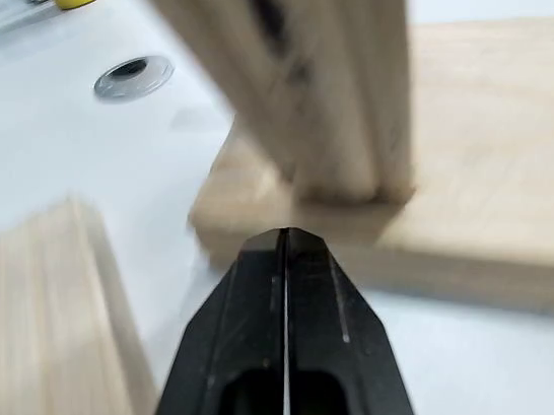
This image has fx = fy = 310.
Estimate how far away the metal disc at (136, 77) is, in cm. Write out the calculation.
True size ≈ 6.7 cm
Endpoints: (94, 91), (171, 66)
Apparent size = √((171 - 94)² + (91 - 66)²) = 81 px
Depth = focal length × true size / apparent size = 310 × 6.7 / 81 = 25.6 cm
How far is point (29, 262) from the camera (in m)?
0.14
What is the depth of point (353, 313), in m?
0.06
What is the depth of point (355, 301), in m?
0.06
